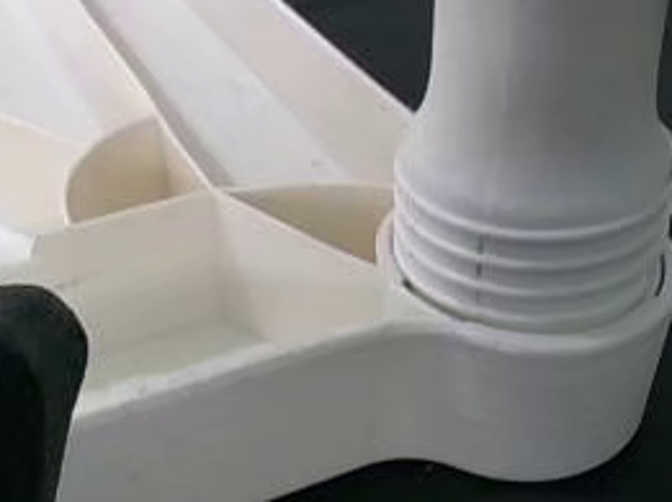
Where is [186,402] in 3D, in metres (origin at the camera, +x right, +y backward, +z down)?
(-0.023, -0.169, 0.024)

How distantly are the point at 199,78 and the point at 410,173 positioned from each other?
144 millimetres

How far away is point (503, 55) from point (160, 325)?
97 millimetres

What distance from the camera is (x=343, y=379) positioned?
0.181 meters

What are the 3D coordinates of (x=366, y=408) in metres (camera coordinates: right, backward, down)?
(0.006, -0.188, 0.027)

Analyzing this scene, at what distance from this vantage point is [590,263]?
17.8 centimetres

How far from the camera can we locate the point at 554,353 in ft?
0.600

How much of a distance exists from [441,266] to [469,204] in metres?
0.012

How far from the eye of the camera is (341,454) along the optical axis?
0.193 metres

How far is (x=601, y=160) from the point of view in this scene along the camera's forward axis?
172 mm

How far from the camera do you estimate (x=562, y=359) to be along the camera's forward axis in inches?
7.22

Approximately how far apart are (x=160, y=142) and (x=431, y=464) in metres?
0.093

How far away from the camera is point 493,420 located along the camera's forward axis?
0.627 ft

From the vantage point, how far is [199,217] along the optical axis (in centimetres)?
21.3

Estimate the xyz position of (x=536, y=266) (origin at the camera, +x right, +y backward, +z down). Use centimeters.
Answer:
(3.4, -17.9, 0.2)

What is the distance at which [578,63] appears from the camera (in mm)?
161
